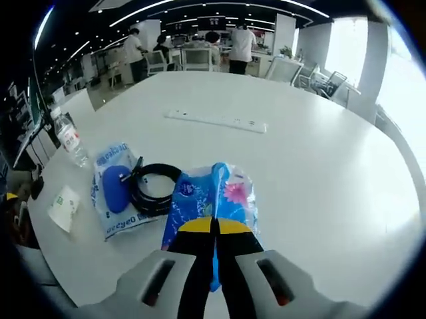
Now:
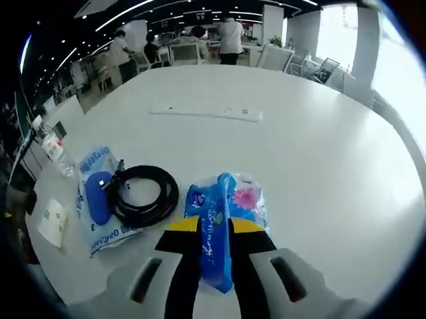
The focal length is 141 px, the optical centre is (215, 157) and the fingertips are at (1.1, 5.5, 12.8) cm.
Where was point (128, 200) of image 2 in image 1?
[146, 192]
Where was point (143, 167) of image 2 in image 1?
[160, 165]
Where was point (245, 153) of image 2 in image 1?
[249, 160]
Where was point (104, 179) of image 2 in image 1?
[123, 173]
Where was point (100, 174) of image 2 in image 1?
[118, 168]
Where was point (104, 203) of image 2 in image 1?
[121, 194]
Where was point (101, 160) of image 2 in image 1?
[119, 155]
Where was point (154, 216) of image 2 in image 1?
[169, 207]
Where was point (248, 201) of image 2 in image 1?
[239, 195]
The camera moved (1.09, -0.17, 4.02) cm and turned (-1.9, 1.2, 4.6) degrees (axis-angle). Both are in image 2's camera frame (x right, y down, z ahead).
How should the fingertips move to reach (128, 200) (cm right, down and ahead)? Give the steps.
In image 1: (146, 192)
Lens distortion: too large to triangulate
Depth ~ 17.2 cm
Right of the camera ~ -12.7 cm
Down from the camera ~ 6.4 cm
Offset = (right, down, depth) - fingertips = (-12.7, 6.4, 17.2) - (1.1, 5.5, 12.8) = (-13.8, 0.9, 4.4) cm
Between the fingers? no
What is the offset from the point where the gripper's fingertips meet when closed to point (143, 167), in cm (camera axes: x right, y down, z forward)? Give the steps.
In image 1: (160, 165)
Lens distortion: too large to triangulate
Depth ~ 20.8 cm
Right of the camera ~ -11.6 cm
Down from the camera ~ 1.6 cm
Offset = (right, down, depth) - fingertips = (-11.6, 1.6, 20.8) - (1.1, 5.5, 12.8) = (-12.7, -3.9, 8.0) cm
Between the fingers? no
